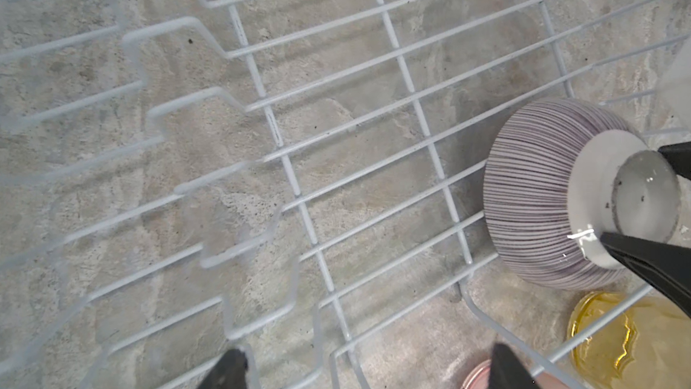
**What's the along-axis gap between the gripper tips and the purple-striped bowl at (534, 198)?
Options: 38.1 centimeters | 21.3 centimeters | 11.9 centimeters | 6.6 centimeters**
11.9 centimeters

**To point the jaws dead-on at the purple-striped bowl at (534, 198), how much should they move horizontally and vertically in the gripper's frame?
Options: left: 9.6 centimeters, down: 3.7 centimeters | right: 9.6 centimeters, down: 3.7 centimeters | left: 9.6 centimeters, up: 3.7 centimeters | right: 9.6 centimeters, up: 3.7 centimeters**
right: 9.6 centimeters, down: 3.7 centimeters

